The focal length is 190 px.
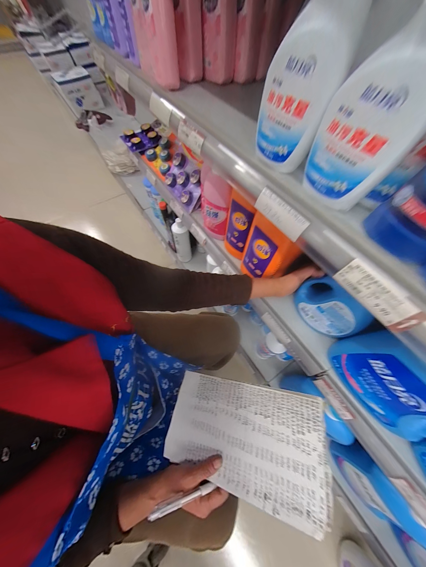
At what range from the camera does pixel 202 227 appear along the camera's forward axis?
0.63 metres

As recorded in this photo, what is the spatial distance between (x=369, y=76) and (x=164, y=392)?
2.055 ft

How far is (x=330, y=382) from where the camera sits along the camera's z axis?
43.2 cm

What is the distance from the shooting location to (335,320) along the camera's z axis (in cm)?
40.4

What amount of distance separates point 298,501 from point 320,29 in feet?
1.82

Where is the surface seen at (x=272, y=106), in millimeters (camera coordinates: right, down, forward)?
(81, -241, 252)

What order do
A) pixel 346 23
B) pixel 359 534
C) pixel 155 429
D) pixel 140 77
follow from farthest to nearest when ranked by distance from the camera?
pixel 359 534, pixel 140 77, pixel 155 429, pixel 346 23

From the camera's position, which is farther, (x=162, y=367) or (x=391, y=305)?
(x=162, y=367)

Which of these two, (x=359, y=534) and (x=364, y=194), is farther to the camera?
(x=359, y=534)

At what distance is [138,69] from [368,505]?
1.40m

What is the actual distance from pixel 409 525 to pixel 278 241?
741 mm

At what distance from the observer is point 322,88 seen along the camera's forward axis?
21.1 centimetres

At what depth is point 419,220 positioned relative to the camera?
187mm

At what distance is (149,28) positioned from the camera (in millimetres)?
408

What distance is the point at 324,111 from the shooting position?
220 millimetres

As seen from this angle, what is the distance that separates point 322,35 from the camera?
18.4cm

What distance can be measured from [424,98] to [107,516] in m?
0.65

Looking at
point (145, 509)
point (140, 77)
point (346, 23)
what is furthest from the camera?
point (140, 77)

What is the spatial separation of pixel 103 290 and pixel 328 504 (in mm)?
416

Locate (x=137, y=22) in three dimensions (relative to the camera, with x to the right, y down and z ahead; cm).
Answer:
(-16.9, -58.6, 41.6)

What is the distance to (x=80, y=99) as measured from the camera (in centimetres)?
165.7

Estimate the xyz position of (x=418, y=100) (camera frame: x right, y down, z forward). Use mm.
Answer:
(177, -158, 160)
